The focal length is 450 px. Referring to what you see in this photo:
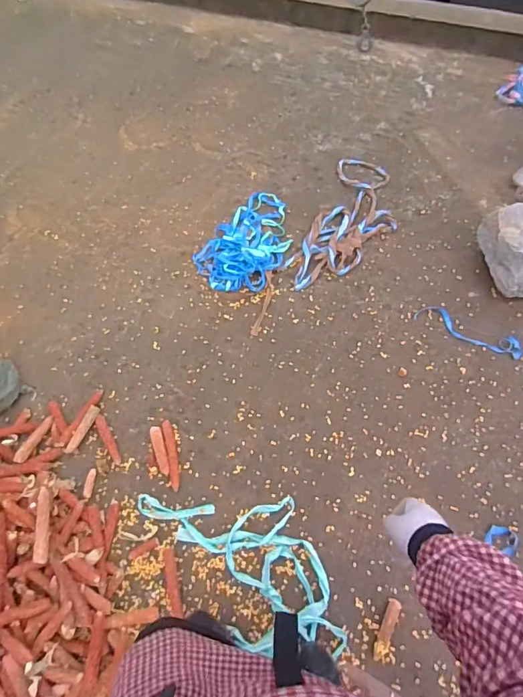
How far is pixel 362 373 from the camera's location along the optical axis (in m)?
1.51

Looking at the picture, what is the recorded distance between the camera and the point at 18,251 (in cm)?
191.9

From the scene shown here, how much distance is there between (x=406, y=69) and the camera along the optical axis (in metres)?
2.35

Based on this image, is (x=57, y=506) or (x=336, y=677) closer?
(x=336, y=677)

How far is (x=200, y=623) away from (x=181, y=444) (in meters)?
0.51

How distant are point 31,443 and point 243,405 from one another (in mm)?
701

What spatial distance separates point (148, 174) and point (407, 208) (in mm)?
1161

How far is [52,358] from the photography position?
5.381 feet

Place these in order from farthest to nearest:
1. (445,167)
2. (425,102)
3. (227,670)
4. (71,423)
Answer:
(425,102) > (445,167) > (71,423) > (227,670)

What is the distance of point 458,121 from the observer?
2077 millimetres

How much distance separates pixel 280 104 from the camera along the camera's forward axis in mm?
2266

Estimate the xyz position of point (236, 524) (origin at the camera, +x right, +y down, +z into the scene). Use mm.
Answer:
(-73, 516, 1315)

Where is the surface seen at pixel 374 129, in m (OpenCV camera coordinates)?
(0.526, -1.022, 2.096)

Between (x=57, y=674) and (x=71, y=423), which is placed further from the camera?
(x=71, y=423)

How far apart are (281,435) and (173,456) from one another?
347mm

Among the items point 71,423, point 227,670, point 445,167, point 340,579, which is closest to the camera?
point 227,670

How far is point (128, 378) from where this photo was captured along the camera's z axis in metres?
1.58

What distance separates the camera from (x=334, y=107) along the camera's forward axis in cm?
220.6

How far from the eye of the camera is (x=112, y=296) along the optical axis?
1.75 metres

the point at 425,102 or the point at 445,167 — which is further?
the point at 425,102

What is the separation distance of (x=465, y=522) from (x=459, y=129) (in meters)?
1.72

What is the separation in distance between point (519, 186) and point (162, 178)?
1526 millimetres

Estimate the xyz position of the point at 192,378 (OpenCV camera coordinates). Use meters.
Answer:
(-0.240, 0.105, 1.556)
